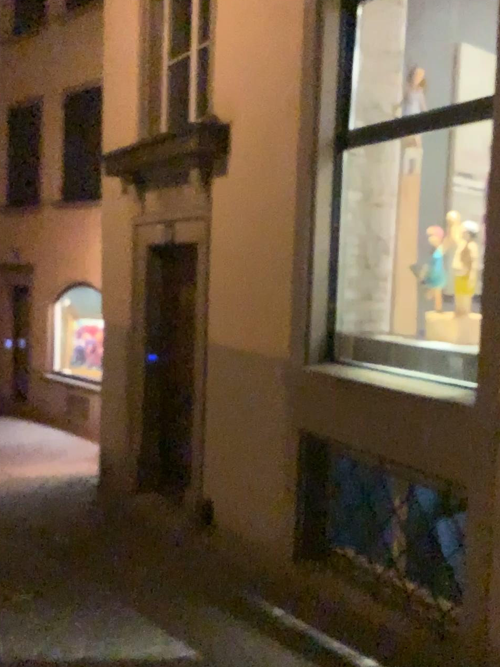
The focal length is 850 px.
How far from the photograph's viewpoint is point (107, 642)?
4.26 m

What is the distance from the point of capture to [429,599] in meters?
4.25

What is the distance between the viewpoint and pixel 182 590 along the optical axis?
4.96 meters

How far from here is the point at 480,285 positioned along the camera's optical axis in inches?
146

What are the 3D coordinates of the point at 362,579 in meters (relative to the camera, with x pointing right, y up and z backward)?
(0.64, -1.39, -4.78)

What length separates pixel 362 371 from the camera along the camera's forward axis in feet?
15.1

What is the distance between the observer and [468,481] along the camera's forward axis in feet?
12.5

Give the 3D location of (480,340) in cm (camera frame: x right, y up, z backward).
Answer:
(101, -3, -370)

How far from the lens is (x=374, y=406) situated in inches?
175

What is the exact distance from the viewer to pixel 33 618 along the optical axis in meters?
4.56

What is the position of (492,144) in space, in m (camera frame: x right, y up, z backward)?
(1.05, 0.82, -3.66)

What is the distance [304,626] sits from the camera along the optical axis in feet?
14.6
